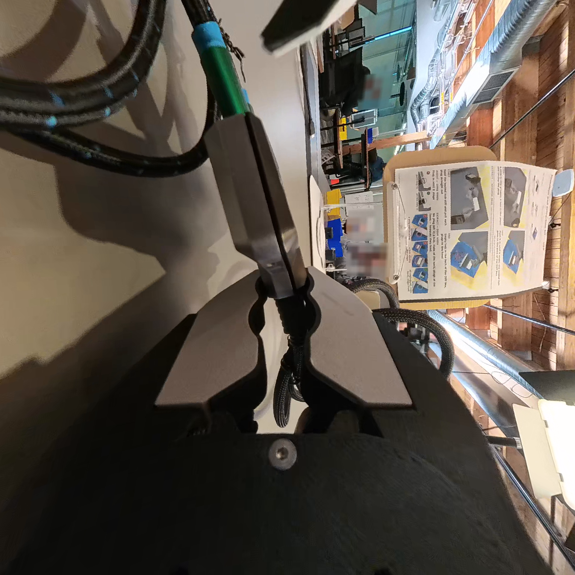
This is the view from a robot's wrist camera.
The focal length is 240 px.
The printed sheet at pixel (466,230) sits 51 cm from the camera.
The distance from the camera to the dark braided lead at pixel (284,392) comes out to 15 cm.
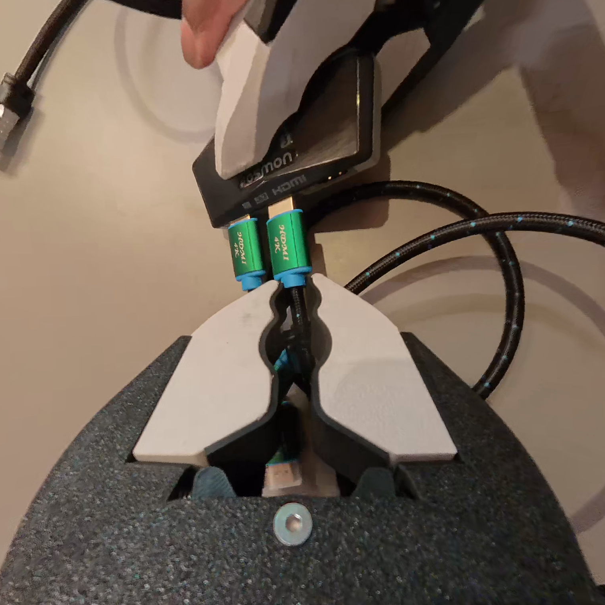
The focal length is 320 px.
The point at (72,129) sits 20 cm from the camera.
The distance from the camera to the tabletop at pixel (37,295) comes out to 20 cm.
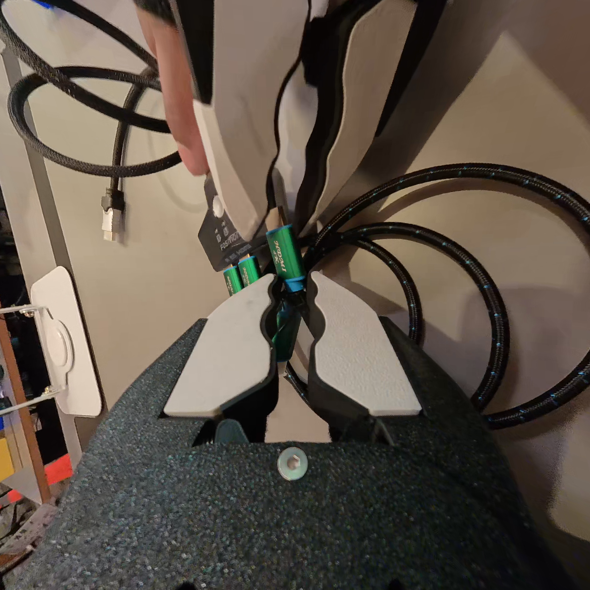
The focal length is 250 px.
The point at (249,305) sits 10 cm from the camera.
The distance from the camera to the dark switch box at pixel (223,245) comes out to 18 cm.
